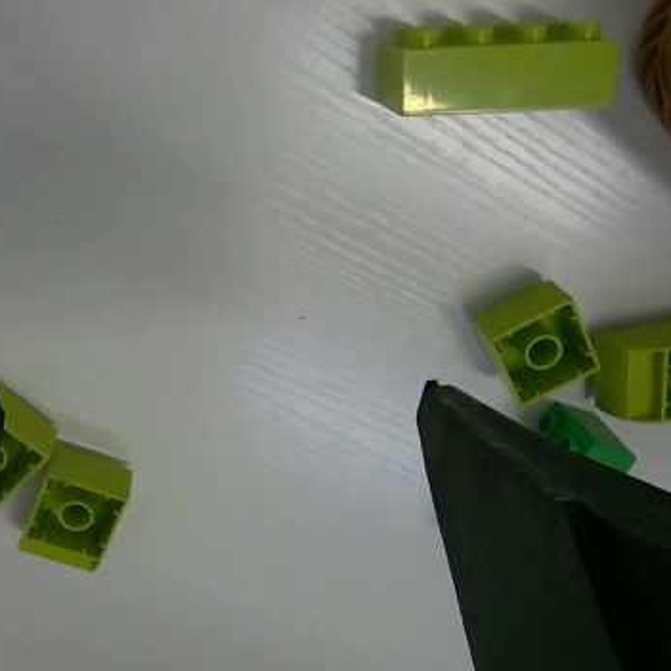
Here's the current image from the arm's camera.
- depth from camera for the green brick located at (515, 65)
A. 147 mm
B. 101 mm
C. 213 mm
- C. 213 mm
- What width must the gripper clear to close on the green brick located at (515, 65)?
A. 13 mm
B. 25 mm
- B. 25 mm
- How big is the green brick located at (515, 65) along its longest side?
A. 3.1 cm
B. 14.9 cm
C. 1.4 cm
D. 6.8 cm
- D. 6.8 cm
